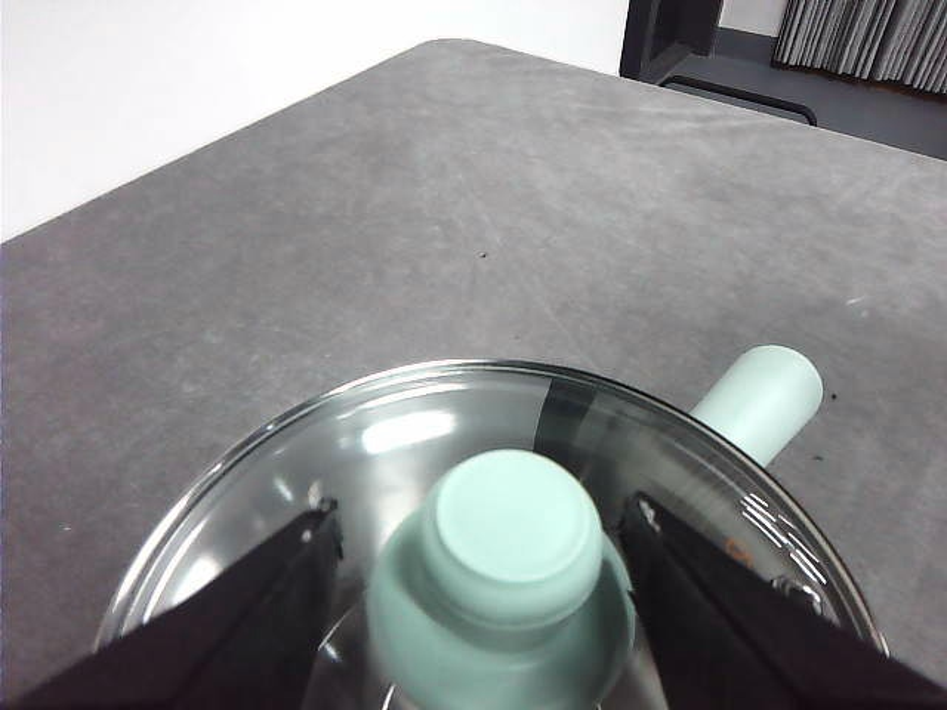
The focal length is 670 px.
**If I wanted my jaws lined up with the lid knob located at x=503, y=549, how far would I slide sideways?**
It's 0.002 m right.

